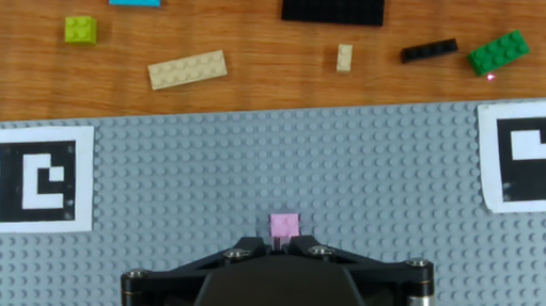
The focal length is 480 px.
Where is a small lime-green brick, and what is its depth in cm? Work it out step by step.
Pixel: (80, 25)
Endpoints: (65, 30), (96, 30)
Apparent size = 96 - 65 = 31 px
Real size ≈ 1.9 cm
Depth = focal length · real size / apparent size = 480 · 1.9 / 31 = 29.4 cm
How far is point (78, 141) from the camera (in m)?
0.309
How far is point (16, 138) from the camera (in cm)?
31.1
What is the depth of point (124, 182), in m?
0.305
